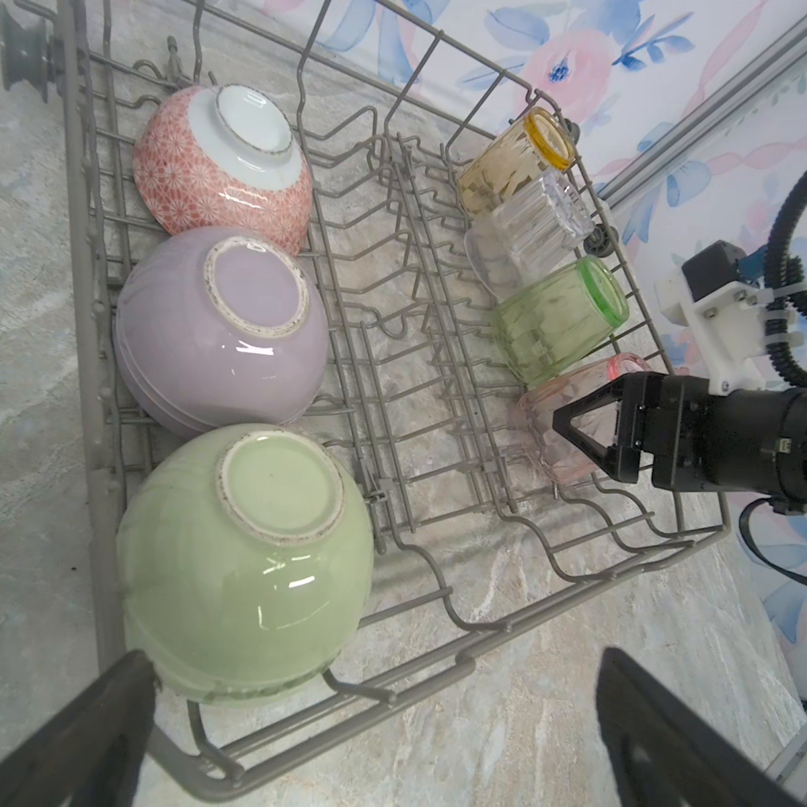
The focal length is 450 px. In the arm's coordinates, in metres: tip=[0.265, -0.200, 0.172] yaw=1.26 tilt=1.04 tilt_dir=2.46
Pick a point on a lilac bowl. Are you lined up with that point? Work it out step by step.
Lilac bowl: at (222, 328)
Spot straight below the gripper: (241, 670)
Error right in the picture ≈ -0.026 m
Error up in the picture ≈ 0.128 m
Picture right, in the arm's axes = (cos(yaw), sin(yaw)) = (cos(1.26), sin(1.26)) = (0.306, 0.952)
Picture up, in the arm's axes = (-sin(yaw), cos(yaw)) = (-0.952, 0.306)
Move = error right × picture right + error up × picture up = -0.026 × (0.306, 0.952) + 0.128 × (-0.952, 0.306) = (-0.130, 0.014) m
New position = tip + move = (0.265, -0.200) + (-0.130, 0.014) = (0.135, -0.186) m
Length of the move = √((-0.130)² + 0.014²) = 0.131 m
Lined up (within 0.02 m)? 0.131 ≥ 0.02, so no
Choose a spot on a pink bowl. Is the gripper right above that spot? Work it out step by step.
Pink bowl: at (222, 160)
Spot straight below the gripper: (241, 670)
Error right in the picture ≈ -0.040 m
Error up in the picture ≈ 0.240 m
Picture right, in the arm's axes = (cos(yaw), sin(yaw)) = (cos(1.26), sin(1.26)) = (0.306, 0.952)
Picture up, in the arm's axes = (-sin(yaw), cos(yaw)) = (-0.952, 0.306)
Move = error right × picture right + error up × picture up = -0.040 × (0.306, 0.952) + 0.240 × (-0.952, 0.306) = (-0.241, 0.035) m
New position = tip + move = (0.265, -0.200) + (-0.241, 0.035) = (0.024, -0.165) m
Length of the move = √((-0.241)² + 0.035²) = 0.244 m
Lined up (within 0.02 m)? 0.244 ≥ 0.02, so no
